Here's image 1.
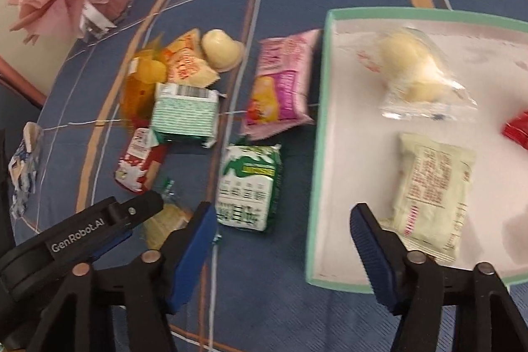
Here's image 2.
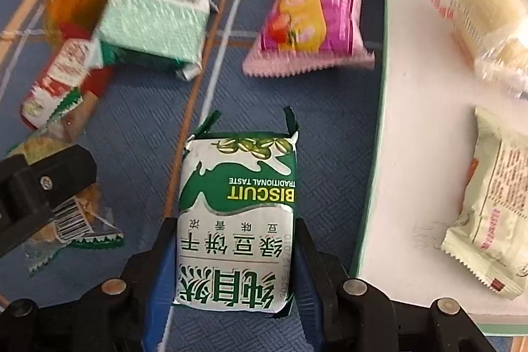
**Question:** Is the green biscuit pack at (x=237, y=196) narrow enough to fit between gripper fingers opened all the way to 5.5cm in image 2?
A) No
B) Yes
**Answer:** B

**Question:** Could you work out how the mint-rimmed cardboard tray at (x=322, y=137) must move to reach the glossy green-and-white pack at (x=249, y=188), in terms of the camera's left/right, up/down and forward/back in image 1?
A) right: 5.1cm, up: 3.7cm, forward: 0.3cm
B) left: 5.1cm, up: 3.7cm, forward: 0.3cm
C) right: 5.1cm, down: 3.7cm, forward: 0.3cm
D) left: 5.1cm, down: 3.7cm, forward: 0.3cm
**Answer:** D

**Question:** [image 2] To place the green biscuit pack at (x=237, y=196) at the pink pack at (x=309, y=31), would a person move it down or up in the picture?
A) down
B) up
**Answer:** B

